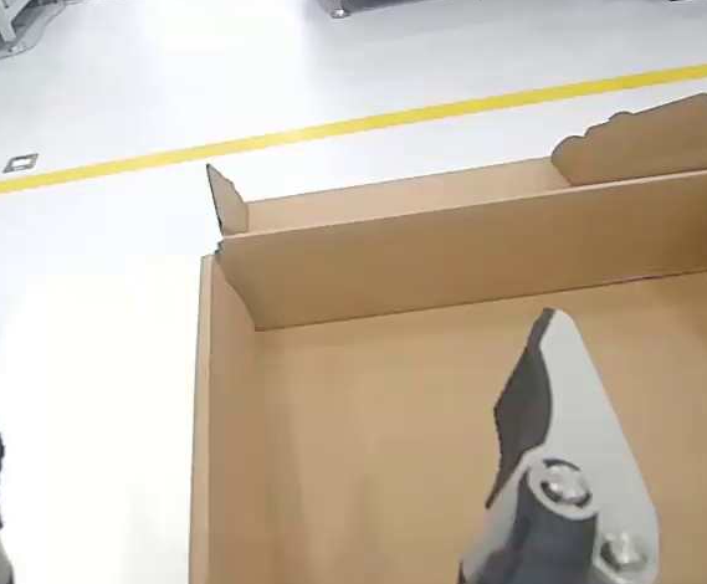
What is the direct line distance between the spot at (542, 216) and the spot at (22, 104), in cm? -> Just about 281.4 centimeters.
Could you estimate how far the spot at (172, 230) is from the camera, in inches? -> It's roughly 69.4 inches from the lens.
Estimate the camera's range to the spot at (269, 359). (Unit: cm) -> About 36.9 centimeters.
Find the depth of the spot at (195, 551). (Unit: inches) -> The camera is 8.2 inches from the spot at (195, 551).
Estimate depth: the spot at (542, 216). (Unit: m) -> Close to 0.387 meters.
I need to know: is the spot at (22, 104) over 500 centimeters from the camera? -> nope
